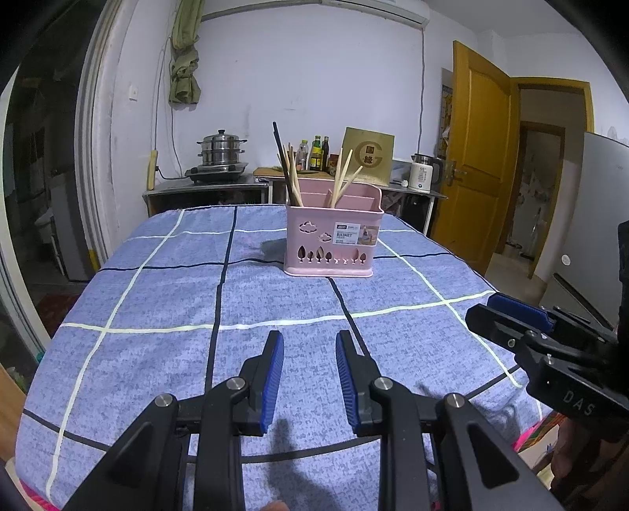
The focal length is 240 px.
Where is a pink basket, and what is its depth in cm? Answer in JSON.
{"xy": [328, 242], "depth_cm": 35.9}
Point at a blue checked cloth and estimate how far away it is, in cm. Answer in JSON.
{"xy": [136, 337], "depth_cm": 22.3}
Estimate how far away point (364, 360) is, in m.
0.09
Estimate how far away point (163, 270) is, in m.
0.35
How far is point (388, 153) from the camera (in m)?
1.19
